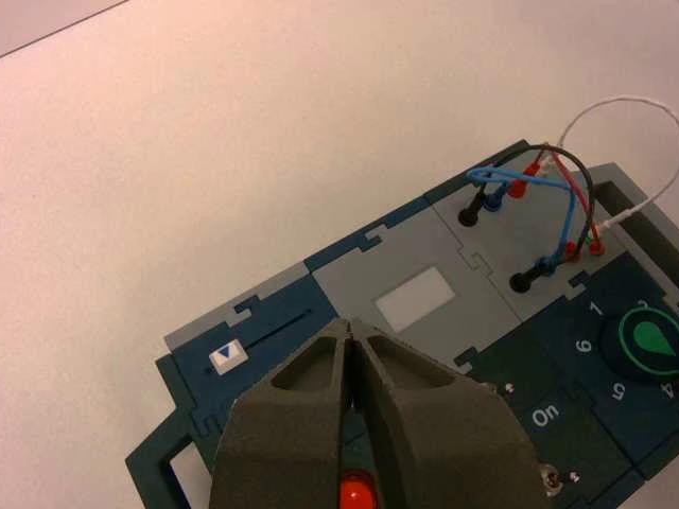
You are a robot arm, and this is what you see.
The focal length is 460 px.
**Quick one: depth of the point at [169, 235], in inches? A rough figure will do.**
15 in

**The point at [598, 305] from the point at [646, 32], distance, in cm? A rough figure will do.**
41 cm

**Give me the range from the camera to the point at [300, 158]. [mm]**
430 mm

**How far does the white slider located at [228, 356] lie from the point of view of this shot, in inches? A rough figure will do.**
10 in

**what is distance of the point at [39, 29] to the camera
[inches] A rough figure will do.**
18 in

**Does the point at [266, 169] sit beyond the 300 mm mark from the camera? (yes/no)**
yes

